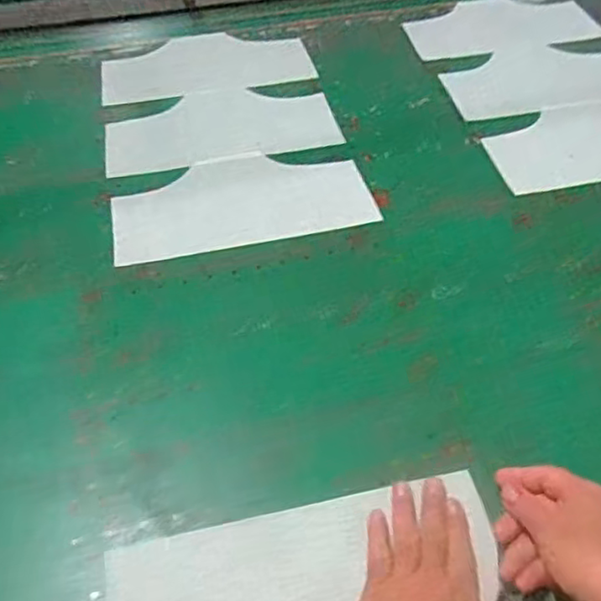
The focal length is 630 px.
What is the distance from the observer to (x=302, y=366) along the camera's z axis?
26.78 inches

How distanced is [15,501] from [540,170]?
74.7 cm

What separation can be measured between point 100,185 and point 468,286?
505 mm

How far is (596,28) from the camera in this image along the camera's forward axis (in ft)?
3.514

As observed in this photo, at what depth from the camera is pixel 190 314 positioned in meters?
0.725

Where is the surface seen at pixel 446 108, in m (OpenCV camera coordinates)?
(0.220, -0.289, 0.956)

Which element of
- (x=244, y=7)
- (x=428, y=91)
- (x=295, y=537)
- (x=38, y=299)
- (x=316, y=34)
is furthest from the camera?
(x=244, y=7)

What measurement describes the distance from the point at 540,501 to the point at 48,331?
533mm

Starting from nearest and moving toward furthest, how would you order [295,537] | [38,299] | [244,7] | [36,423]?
[295,537] < [36,423] < [38,299] < [244,7]

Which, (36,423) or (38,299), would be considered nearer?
(36,423)

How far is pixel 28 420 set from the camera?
2.127 feet

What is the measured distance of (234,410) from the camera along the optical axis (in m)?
0.649

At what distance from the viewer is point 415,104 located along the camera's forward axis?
96.9 cm

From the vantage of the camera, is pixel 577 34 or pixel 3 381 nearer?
pixel 3 381

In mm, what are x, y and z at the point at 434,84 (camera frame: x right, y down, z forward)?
(211, -341, 1002)

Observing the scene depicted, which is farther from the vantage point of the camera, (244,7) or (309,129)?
(244,7)

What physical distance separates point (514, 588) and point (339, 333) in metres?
0.304

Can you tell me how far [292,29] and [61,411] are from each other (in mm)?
769

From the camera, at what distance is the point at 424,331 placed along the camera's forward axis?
0.716 m

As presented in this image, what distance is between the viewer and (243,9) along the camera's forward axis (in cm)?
122.6

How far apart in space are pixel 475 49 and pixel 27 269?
0.788 metres

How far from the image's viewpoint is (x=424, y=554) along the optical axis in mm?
531

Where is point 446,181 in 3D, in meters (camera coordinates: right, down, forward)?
(0.195, -0.159, 0.852)
